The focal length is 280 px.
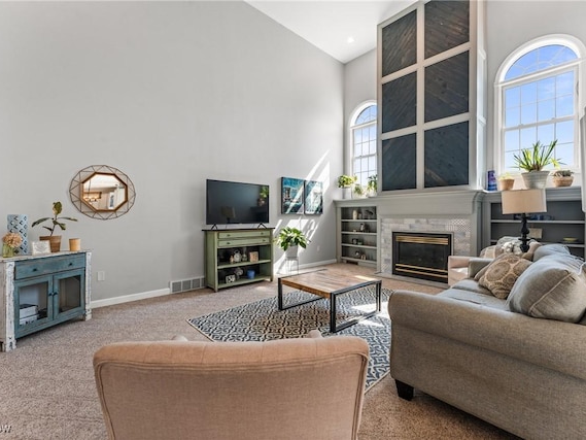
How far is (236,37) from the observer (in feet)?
15.9

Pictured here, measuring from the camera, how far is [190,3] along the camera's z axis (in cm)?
424

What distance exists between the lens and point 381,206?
5565mm

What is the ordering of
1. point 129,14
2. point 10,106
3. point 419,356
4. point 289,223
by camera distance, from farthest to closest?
1. point 289,223
2. point 129,14
3. point 10,106
4. point 419,356

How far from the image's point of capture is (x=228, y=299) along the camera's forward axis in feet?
12.6

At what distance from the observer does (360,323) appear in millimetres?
3030

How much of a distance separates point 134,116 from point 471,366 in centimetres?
434

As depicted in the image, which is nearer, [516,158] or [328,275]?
[328,275]

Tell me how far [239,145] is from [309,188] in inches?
73.3

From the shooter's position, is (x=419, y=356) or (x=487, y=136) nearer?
(x=419, y=356)

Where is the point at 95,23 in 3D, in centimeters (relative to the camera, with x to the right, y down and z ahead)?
(-245, -243, 342)

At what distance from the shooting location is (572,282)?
131cm

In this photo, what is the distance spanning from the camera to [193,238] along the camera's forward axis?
432 centimetres

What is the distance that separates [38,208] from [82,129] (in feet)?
3.44

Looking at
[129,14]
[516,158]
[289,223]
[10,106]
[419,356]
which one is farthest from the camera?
[289,223]

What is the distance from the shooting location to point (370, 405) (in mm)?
1750

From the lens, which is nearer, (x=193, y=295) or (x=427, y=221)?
(x=193, y=295)

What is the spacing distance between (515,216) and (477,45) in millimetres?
2701

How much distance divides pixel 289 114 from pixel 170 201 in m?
3.03

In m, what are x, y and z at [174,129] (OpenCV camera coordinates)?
(-1.75, -1.33, 4.10)

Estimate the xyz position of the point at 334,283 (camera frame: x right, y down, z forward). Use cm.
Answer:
(46, 72, 323)

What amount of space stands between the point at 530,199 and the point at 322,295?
2464 mm

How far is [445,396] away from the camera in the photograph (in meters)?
1.60
